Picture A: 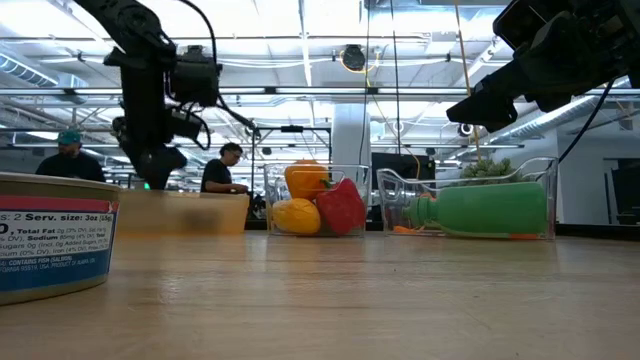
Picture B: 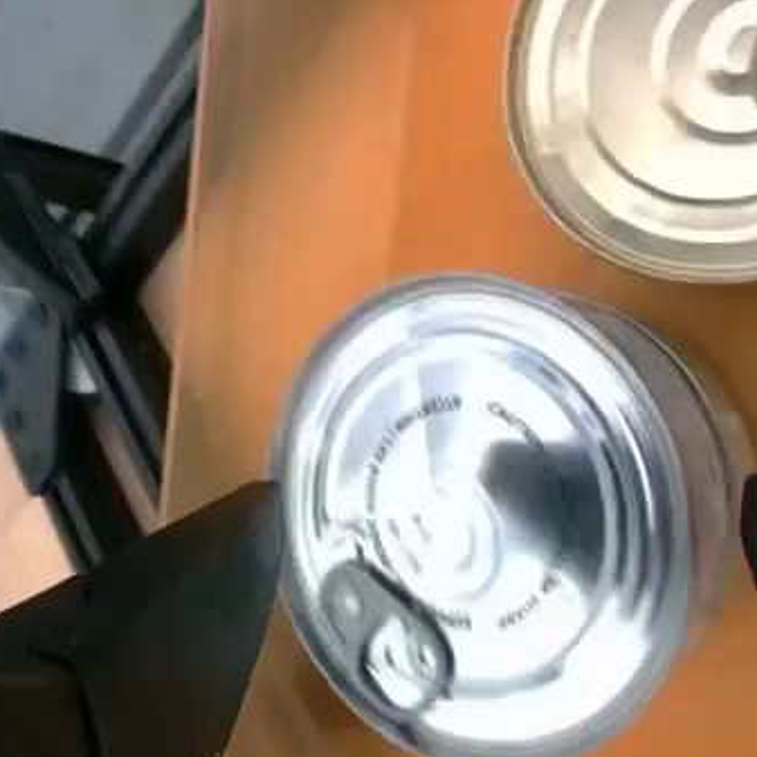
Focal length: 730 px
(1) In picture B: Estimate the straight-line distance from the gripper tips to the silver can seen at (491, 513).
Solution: The distance separating the silver can seen at (491, 513) from the fingertips is 8 mm.
